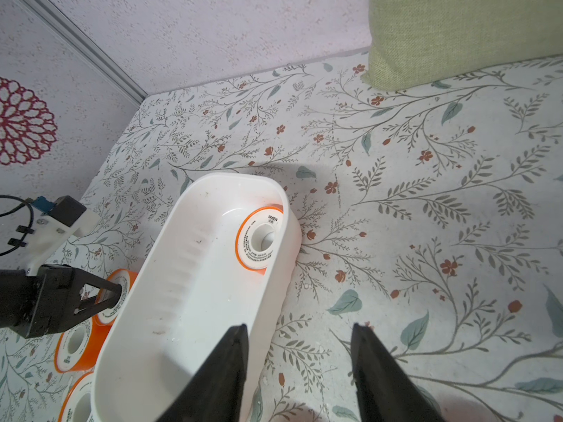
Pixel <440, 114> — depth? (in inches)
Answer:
10.3
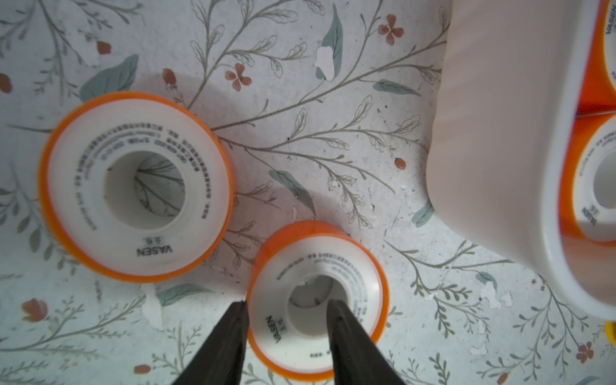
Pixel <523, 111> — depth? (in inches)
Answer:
2.7
